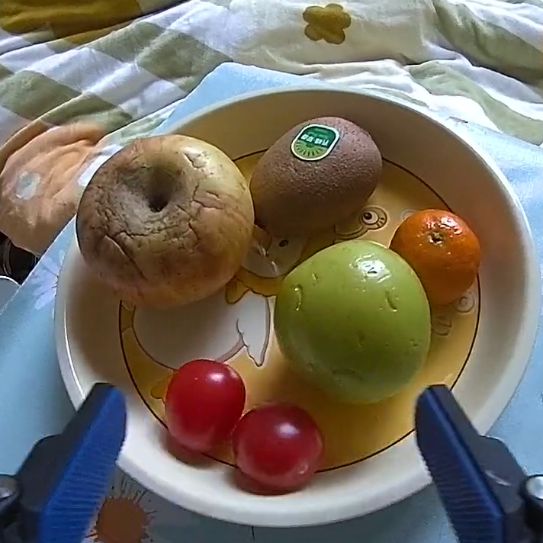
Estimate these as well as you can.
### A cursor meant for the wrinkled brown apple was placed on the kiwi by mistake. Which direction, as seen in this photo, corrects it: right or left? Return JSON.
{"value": "left"}

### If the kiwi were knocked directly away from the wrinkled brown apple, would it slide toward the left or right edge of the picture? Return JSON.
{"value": "right"}

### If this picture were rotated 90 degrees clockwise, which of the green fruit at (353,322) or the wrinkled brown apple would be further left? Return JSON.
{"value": "the green fruit"}

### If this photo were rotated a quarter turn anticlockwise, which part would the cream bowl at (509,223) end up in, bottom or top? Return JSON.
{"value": "top"}

